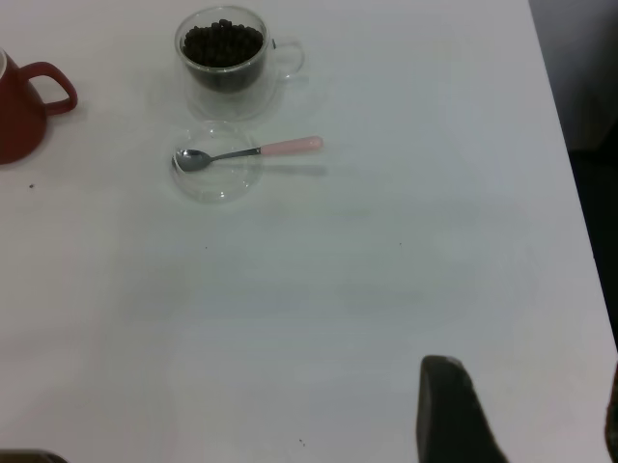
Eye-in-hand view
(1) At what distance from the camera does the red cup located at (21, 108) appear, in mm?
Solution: Its depth is about 535 millimetres.
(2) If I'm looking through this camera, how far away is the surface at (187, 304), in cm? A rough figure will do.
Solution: That's 49 centimetres.
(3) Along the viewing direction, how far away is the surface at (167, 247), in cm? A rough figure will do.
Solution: Looks like 52 centimetres.
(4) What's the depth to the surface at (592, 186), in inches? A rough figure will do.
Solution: The surface at (592, 186) sits about 34 inches away.
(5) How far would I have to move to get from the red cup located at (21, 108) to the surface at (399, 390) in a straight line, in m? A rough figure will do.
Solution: About 0.41 metres, straight-line.
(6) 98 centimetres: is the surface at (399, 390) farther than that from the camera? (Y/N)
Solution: N
